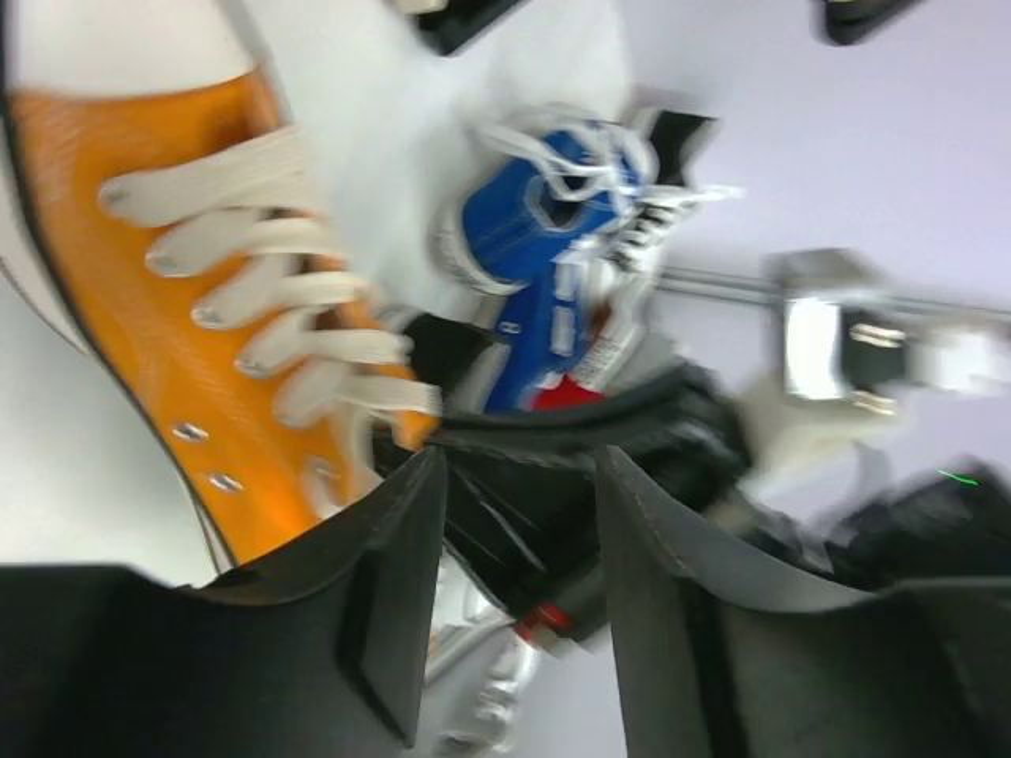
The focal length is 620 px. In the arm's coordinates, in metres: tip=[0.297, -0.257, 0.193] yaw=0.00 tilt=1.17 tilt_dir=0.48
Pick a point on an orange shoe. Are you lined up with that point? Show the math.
Orange shoe: pixel (177, 251)
Spot straight below the gripper: (262, 393)
Gap right in the image ≈ -0.008 m
Gap up in the image ≈ 0.043 m
Image right, in the arm's axes = (cos(yaw), sin(yaw)) = (cos(0.00), sin(0.00)) = (1.000, 0.000)
Image up, in the arm's axes = (-sin(yaw), cos(yaw)) = (0.000, 1.000)
Move = gap right · image right + gap up · image up = -0.008 · (1.000, 0.000) + 0.043 · (0.000, 1.000) = (-0.008, 0.043) m
Goal = tip + move = (0.297, -0.257) + (-0.008, 0.043) = (0.289, -0.214) m
Distance to move = √((-0.008)² + 0.043²) = 0.044 m
Lined up (within 0.02 m)? 0.044 ≥ 0.02, so no
